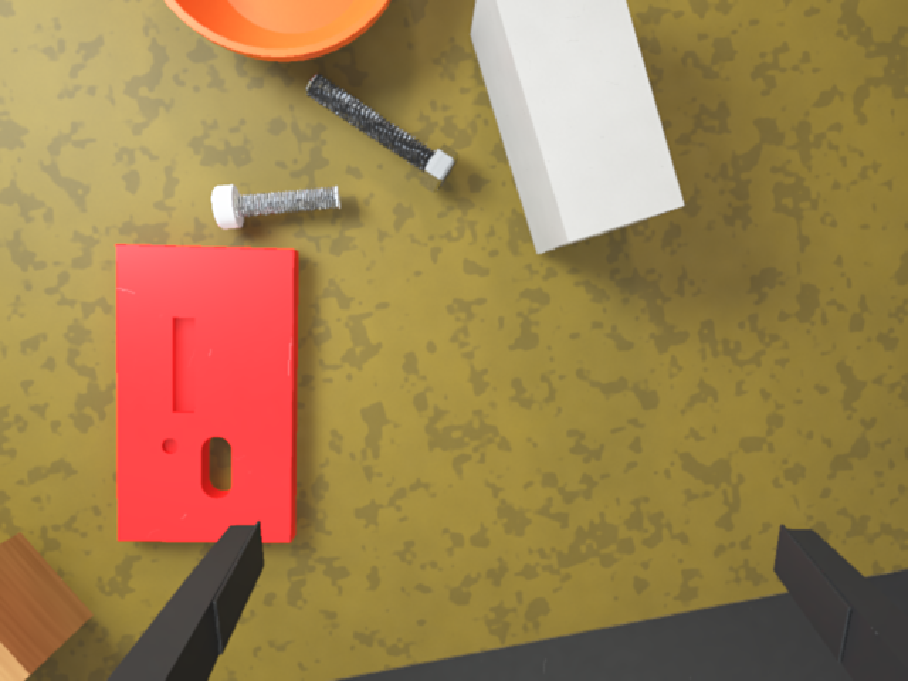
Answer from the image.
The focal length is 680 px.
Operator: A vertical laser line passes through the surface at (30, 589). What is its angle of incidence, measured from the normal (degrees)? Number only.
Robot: 90
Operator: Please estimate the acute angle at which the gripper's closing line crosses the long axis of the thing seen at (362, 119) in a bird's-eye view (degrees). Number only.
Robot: 33
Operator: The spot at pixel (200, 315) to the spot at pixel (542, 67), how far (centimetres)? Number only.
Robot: 18.2
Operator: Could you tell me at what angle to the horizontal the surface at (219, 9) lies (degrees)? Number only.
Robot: 45
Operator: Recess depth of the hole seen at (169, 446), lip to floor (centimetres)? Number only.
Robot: 0.3
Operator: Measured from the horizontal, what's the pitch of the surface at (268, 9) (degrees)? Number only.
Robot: 0
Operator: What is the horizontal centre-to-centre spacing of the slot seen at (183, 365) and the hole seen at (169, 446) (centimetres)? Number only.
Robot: 3.8
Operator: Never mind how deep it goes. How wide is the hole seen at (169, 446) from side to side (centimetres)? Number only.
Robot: 0.7
